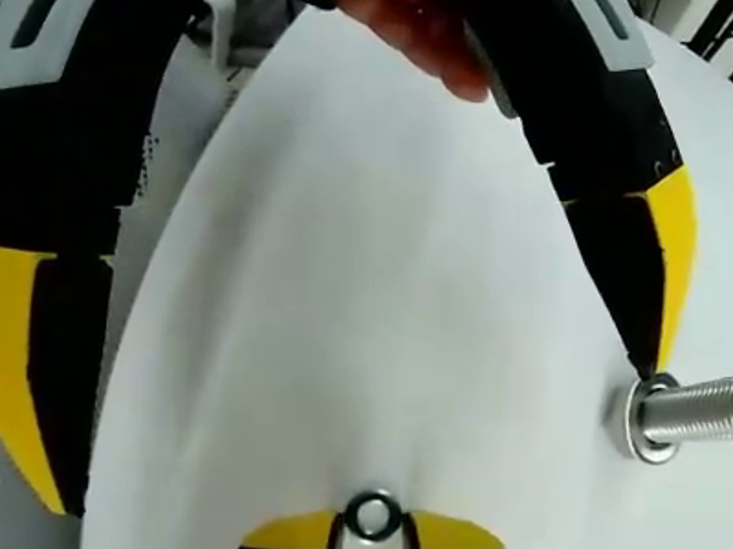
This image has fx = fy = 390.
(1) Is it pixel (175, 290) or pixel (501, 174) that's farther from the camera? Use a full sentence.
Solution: Of the two, pixel (175, 290) and pixel (501, 174), the farther is pixel (501, 174).
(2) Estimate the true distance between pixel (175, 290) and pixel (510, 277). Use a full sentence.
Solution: In the real scene, pixel (175, 290) and pixel (510, 277) are separated by 0.131 metres, point to point.
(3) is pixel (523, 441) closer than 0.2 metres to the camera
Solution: yes
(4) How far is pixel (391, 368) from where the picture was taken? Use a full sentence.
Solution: Measured from the camera, pixel (391, 368) is 0.130 metres away.
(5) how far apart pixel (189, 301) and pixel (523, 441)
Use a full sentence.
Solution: Measured in 3D, the distance from pixel (189, 301) to pixel (523, 441) is 0.135 metres.
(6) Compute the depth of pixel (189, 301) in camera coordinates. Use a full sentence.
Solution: Along the camera's viewing axis, pixel (189, 301) is 0.139 metres out.
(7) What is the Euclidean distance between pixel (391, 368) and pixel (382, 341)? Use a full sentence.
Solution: The real-world distance between pixel (391, 368) and pixel (382, 341) is approximately 0.010 metres.
